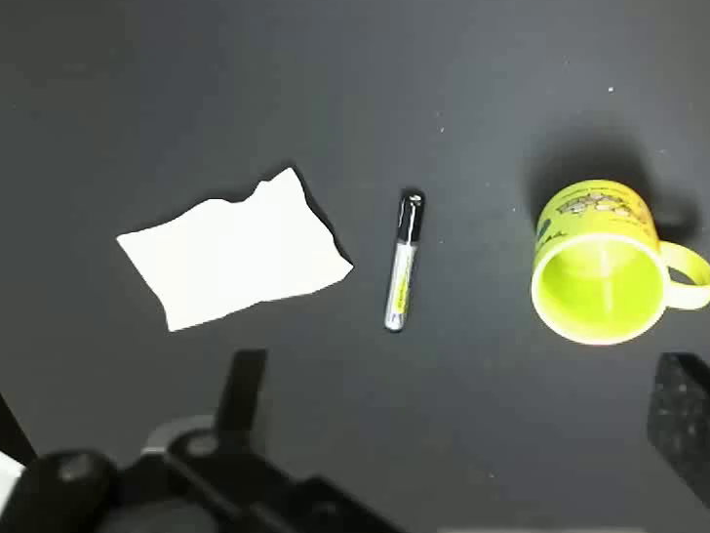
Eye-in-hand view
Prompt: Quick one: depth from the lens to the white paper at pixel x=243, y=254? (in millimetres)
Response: Roughly 648 mm.

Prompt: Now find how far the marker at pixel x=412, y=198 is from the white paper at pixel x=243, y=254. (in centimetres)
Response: Roughly 16.7 cm.

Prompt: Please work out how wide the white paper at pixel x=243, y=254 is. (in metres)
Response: Roughly 0.107 m.

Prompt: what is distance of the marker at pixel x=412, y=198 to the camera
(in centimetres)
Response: Roughly 57.7 cm.

